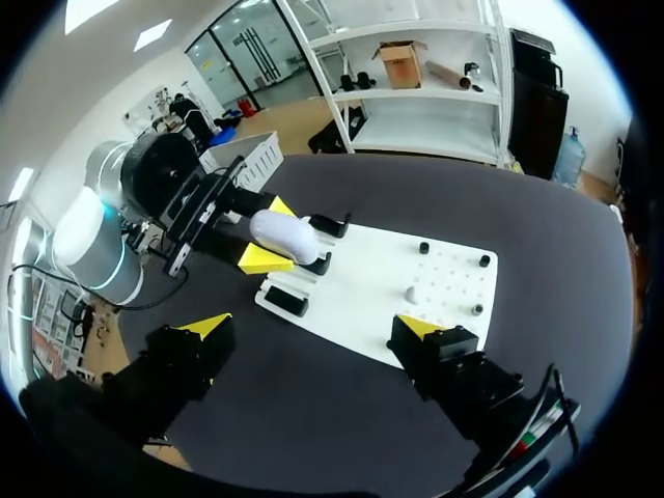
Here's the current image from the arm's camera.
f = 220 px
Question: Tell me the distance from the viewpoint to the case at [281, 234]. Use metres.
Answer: 0.145 m

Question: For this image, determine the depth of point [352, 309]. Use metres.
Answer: 0.243 m

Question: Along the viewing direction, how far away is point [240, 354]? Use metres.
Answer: 0.262 m

